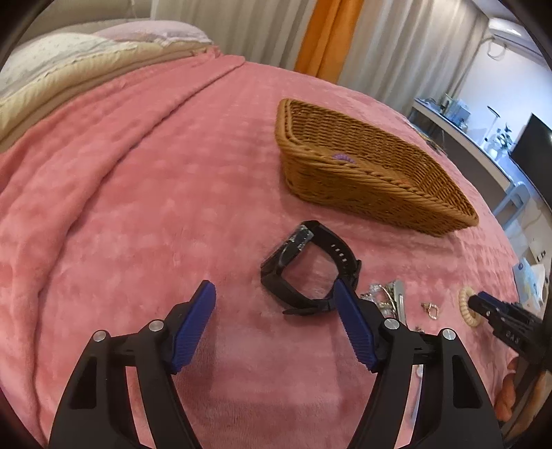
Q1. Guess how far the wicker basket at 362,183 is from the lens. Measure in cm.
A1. 15.6 cm

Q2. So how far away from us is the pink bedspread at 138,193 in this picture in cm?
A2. 15.9 cm

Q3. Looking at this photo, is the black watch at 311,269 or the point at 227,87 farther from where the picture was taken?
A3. the point at 227,87

